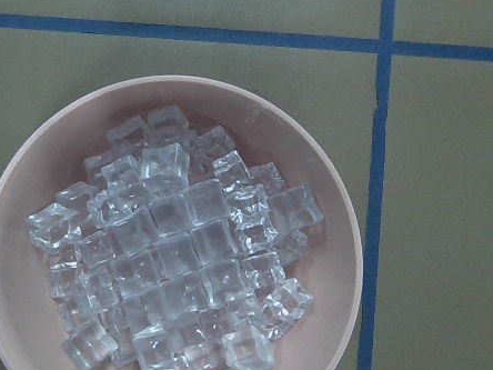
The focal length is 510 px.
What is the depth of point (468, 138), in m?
0.365
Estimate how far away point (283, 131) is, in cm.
28.3
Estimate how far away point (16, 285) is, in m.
0.300
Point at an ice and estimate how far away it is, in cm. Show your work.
Pixel: (247, 348)
Endpoints: (225, 360), (269, 343)
Size in the image = √((269 - 225)² + (360 - 343)²) = 47 px
Physical size ≈ 2.9 cm
Depth = focal length · physical size / size in the image = 510 · 2.9 / 47 = 31.5 cm
